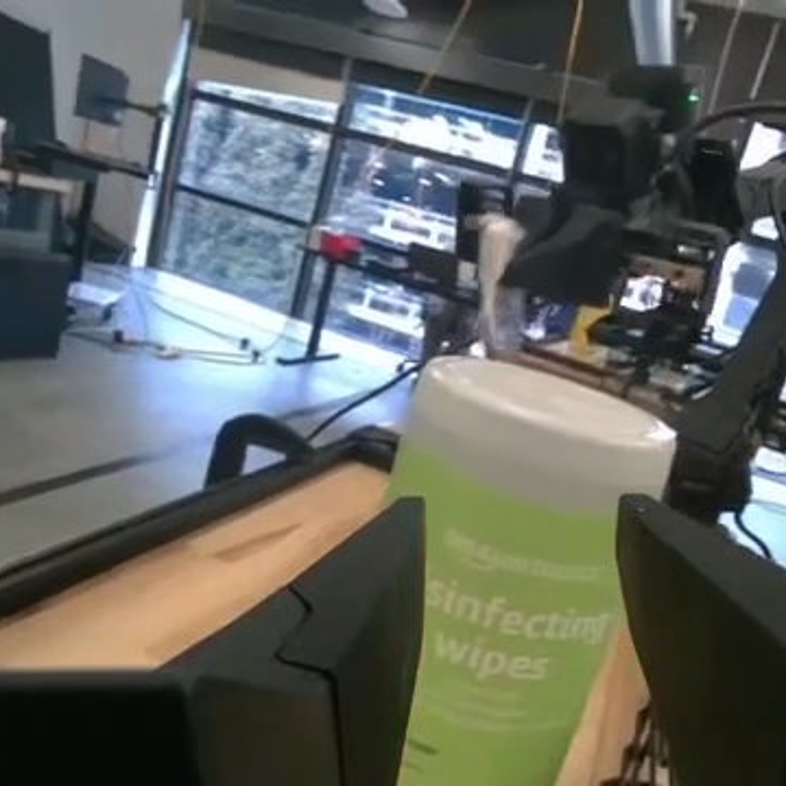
Prompt: how far is the lime-green wipes canister near (516,546) in front of gripper along the direction its pointing
Give it in m. Tell me briefly.
Response: 0.119 m.

Prompt: Which way, up or down in the wrist camera picture, should the jaws move so they point straight at the lime-green wipes canister near (516,546)? Answer in a sentence.
Response: Go down.

